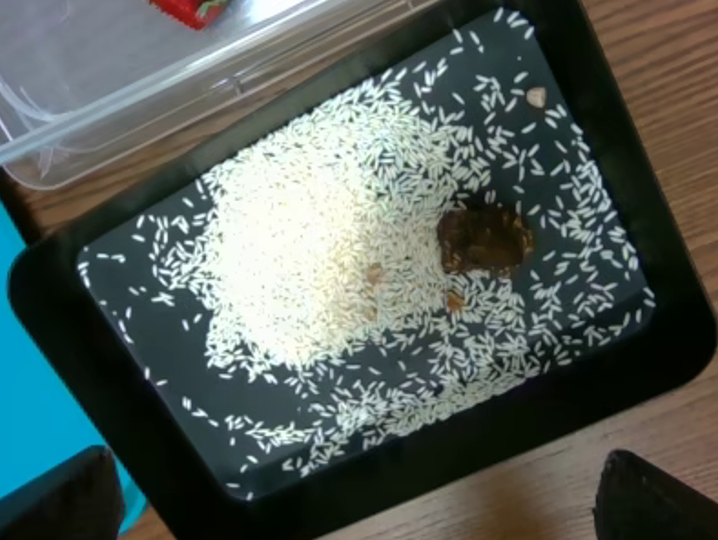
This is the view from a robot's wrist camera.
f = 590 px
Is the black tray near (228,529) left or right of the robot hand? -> Left
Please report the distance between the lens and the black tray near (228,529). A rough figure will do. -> 32cm
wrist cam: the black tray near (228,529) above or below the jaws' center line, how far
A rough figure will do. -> Down by 19cm
